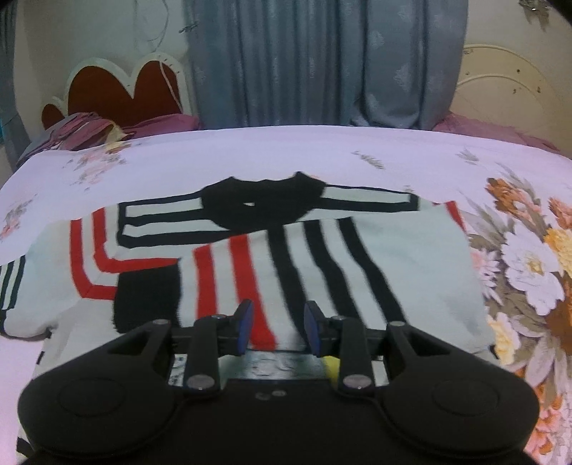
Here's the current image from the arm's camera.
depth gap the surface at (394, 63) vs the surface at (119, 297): 82 centimeters
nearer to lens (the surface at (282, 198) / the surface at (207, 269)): the surface at (207, 269)
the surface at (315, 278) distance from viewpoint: 23 centimeters
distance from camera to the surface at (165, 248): 27 centimeters
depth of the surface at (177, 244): 28 centimeters
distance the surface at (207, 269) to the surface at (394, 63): 142 centimeters
